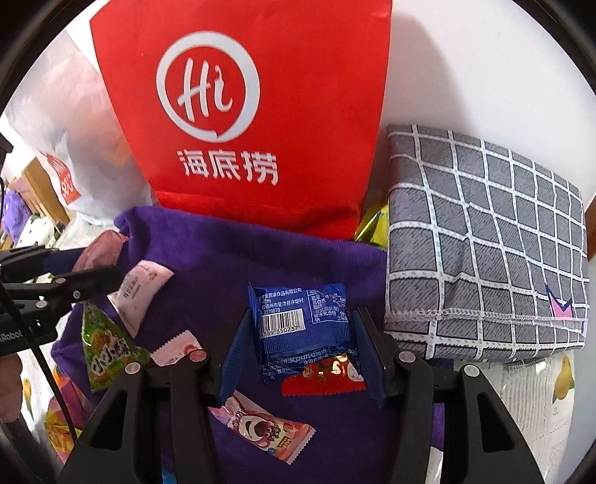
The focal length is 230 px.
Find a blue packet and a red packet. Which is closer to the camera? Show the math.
Blue packet: pixel (301, 326), depth ≈ 10.4 cm
Red packet: pixel (334, 375), depth ≈ 13.7 cm
Comparison: 10.4 < 13.7
Closer: blue packet
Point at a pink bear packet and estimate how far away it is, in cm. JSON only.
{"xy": [282, 437], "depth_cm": 11.4}
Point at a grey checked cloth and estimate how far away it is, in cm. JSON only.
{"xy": [487, 261], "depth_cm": 14.2}
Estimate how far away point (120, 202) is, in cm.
21.5
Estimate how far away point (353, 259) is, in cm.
17.9
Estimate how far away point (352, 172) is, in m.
0.147
